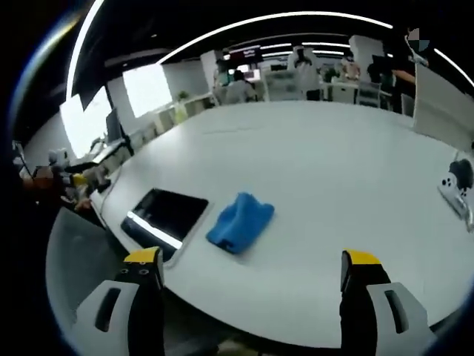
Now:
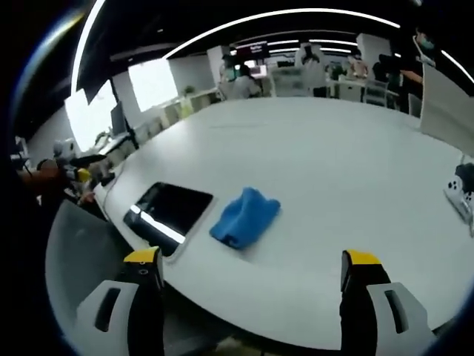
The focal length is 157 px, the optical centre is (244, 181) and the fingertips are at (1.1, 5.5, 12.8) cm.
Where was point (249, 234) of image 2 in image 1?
[245, 238]
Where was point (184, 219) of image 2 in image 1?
[181, 225]
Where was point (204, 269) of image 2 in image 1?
[202, 273]
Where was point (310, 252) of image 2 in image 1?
[307, 254]
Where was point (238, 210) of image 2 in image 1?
[232, 215]
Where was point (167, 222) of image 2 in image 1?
[164, 228]
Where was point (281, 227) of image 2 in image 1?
[276, 230]
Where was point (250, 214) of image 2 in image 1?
[245, 219]
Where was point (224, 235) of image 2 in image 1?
[220, 239]
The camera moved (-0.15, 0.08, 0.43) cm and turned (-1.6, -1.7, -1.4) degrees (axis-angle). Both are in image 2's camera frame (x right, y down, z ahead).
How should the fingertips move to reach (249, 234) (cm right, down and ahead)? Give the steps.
Same point in image 1: (245, 238)
Lens distortion: small
Without the rotation = (245, 238) rotated by (1.6, 1.7, 1.4) degrees = (248, 233)
Shift in x = 248 - 249 = -1 px, too small to triangulate
Estimated depth ~ 20.4 cm
Right of the camera ~ 0.7 cm
Down from the camera ~ 7.2 cm
Offset = (right, down, depth) - fingertips = (0.7, 7.2, 20.4) - (1.1, 5.5, 12.8) = (-0.4, 1.7, 7.6) cm
Between the fingers? no
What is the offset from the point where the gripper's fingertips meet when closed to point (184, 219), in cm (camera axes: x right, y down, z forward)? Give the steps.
Same point in image 1: (181, 225)
Lens distortion: small
Without the rotation = (181, 225) rotated by (1.6, 1.7, 1.4) degrees = (186, 218)
Shift in x = 186 - 184 = 2 px, too small to triangulate
Estimated depth ~ 27.5 cm
Right of the camera ~ -11.4 cm
Down from the camera ~ 7.2 cm
Offset = (right, down, depth) - fingertips = (-11.4, 7.2, 27.5) - (1.1, 5.5, 12.8) = (-12.5, 1.7, 14.7) cm
Between the fingers? no
